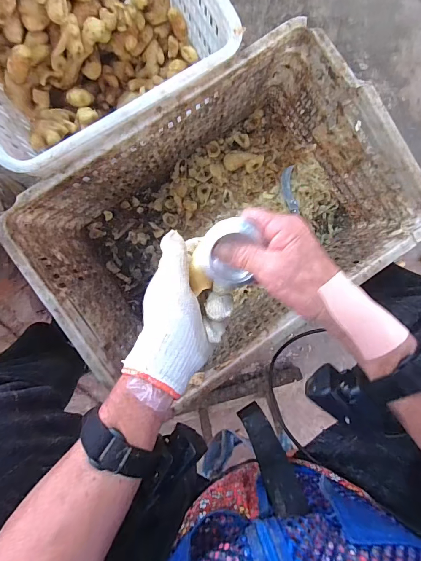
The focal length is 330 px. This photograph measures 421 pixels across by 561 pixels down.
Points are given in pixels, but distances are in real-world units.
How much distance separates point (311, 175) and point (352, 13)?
1.321ft

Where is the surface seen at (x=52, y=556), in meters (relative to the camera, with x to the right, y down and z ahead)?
(-0.109, 0.187, 0.261)

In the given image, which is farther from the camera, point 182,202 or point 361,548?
point 182,202

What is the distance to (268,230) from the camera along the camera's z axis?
280mm

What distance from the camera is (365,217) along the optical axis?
62.5 centimetres

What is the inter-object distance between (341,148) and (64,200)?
1.501ft

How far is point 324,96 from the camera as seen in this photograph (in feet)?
1.572

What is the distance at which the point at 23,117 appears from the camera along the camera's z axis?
1.842 feet

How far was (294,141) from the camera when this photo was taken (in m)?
0.661

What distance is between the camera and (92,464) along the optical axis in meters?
0.283

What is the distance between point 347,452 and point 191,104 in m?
0.476

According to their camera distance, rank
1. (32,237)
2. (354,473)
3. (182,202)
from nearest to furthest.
(354,473), (32,237), (182,202)

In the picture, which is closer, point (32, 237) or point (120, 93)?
point (32, 237)

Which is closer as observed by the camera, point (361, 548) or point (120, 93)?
point (361, 548)

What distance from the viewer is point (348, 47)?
0.670 m

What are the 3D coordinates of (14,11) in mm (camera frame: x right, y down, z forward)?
(-295, -406, 463)

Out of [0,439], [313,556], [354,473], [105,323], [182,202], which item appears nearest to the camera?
[313,556]

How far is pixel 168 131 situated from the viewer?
0.477 m

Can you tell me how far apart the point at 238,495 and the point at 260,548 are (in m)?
0.098

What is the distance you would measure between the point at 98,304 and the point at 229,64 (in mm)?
411

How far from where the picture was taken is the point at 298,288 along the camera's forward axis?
26.2cm

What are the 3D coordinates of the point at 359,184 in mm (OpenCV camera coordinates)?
(267, -175, 568)

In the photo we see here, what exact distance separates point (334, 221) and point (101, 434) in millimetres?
607
